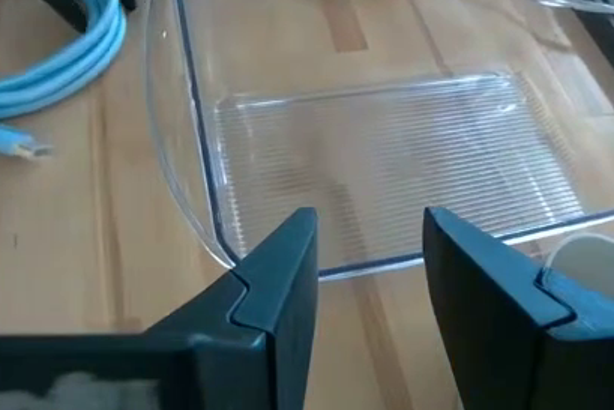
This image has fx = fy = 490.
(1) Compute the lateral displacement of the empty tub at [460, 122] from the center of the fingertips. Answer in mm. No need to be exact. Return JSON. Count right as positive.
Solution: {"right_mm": 66}
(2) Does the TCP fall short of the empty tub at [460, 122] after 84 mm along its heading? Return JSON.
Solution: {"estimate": true}
